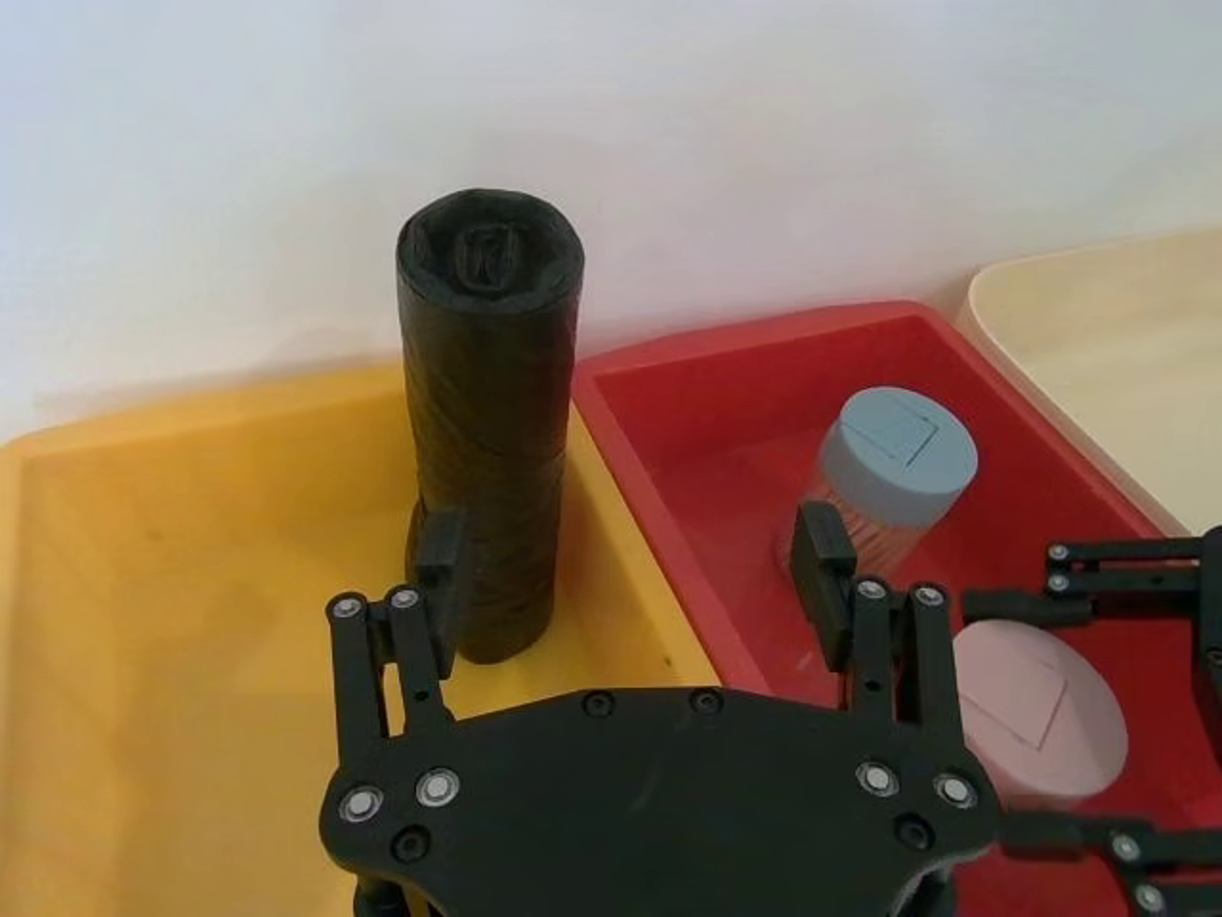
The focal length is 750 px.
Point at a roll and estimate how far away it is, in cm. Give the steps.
Position in the image: (489, 423)
Endpoints: (411, 426), (566, 426)
Span in the image = 566 − 411 = 155 px
Actual span ≈ 4.1 cm
Depth = focal length × actual span ÷ span in the image = 750 × 4.1 ÷ 155 = 19.8 cm
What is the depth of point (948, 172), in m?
0.322
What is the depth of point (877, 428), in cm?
27.5
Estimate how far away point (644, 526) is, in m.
0.251
